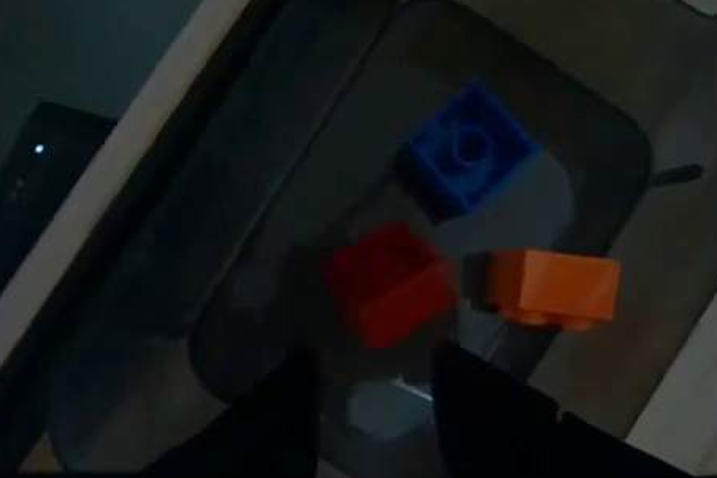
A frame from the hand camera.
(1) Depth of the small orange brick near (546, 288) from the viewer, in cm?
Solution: 16.1
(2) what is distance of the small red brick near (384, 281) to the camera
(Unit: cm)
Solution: 16.2
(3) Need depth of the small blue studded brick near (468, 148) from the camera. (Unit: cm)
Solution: 16.9
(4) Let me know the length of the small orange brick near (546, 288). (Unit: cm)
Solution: 4.3
